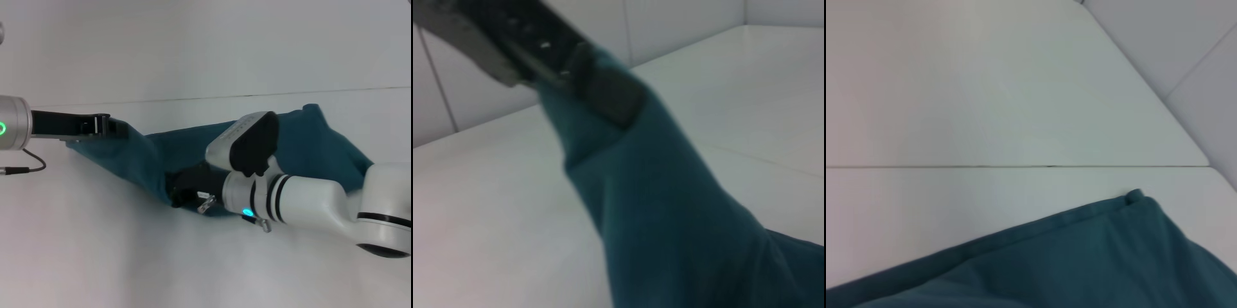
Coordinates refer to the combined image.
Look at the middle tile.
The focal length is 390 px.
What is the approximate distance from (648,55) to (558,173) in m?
0.502

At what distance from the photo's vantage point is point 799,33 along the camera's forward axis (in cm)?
90.2

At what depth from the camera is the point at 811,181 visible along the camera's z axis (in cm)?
37.4

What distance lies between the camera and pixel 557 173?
1.519 ft

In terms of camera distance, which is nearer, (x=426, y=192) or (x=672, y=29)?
(x=426, y=192)

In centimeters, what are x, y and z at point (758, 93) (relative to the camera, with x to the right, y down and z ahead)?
(20.9, -9.6, 60.3)

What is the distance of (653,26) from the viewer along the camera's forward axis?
0.861m

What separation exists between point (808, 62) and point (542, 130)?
1.595ft

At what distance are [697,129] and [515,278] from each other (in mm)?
305

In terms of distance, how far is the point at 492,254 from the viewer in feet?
1.131

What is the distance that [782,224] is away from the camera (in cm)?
32.4

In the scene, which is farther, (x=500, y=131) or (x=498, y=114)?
(x=498, y=114)

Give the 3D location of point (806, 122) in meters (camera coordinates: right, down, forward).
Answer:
(0.229, -0.042, 0.490)

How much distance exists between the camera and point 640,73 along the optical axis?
797 mm

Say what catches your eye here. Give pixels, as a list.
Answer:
- cloth (670, 211)

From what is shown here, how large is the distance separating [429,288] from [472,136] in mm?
335

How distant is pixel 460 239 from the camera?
0.374 metres

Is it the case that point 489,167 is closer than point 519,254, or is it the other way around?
point 519,254
